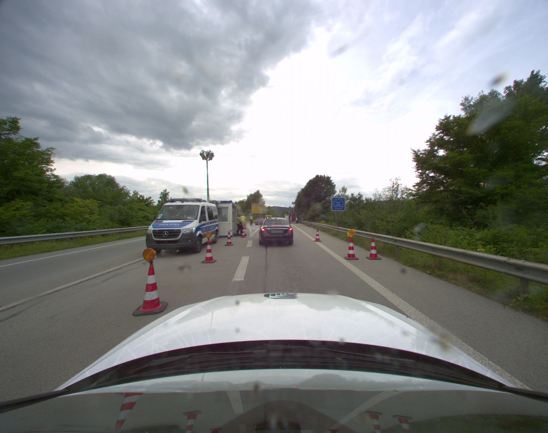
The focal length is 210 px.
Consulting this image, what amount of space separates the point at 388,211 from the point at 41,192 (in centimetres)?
2919

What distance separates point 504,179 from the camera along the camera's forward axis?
1040 cm

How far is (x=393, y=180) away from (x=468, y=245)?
40.1 ft

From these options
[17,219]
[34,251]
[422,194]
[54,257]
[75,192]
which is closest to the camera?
[54,257]

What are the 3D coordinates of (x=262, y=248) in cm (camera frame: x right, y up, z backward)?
(-74, -158, -1001)

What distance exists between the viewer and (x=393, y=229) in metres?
12.1

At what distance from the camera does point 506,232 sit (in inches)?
257

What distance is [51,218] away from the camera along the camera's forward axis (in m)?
16.4

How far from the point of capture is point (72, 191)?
29221 mm

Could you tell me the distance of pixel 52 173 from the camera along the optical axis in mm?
20117

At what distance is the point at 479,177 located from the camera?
1045 cm

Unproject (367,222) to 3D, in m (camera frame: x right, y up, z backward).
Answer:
(6.68, -0.51, -15.21)

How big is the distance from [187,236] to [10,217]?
1226 centimetres

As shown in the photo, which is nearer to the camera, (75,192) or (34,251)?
(34,251)

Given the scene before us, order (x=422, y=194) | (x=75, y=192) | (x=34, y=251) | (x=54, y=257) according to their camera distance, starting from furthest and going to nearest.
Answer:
1. (x=75, y=192)
2. (x=422, y=194)
3. (x=34, y=251)
4. (x=54, y=257)

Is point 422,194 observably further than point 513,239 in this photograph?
Yes

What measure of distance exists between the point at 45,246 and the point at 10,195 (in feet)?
34.4

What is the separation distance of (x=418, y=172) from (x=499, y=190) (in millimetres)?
4357

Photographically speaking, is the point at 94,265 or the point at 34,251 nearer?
the point at 94,265

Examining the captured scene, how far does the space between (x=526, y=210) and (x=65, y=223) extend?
93.3ft

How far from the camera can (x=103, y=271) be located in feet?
19.3

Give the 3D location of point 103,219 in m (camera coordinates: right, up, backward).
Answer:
(-18.27, -0.46, -21.52)

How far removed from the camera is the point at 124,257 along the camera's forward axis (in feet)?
26.6
